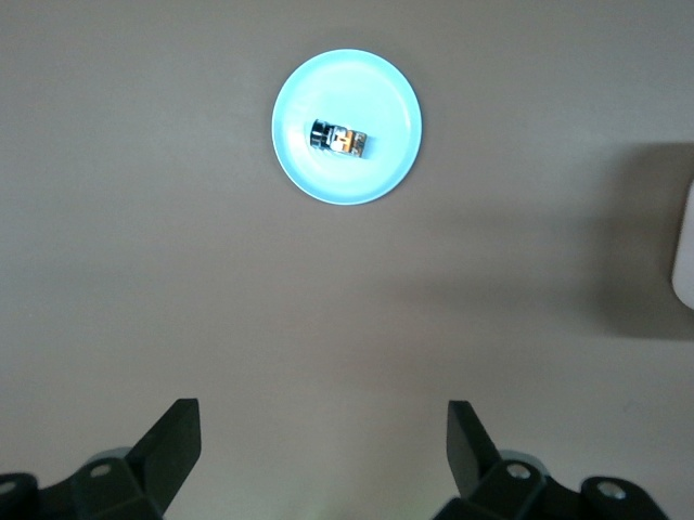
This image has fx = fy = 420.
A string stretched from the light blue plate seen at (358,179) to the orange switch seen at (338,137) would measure 6.4 cm.
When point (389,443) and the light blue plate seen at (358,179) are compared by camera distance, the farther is point (389,443).
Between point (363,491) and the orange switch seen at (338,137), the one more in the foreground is the orange switch seen at (338,137).
